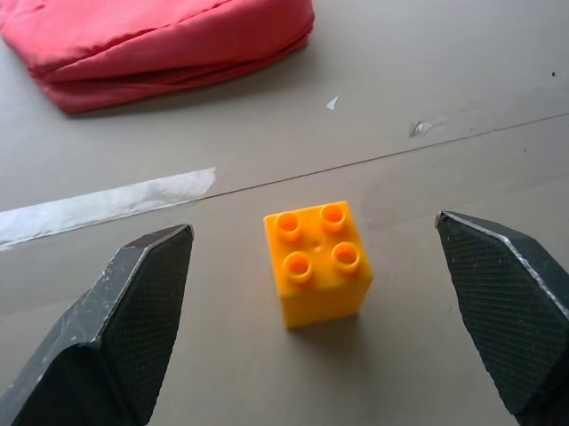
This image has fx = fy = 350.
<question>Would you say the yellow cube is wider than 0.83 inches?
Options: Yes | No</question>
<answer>Yes</answer>
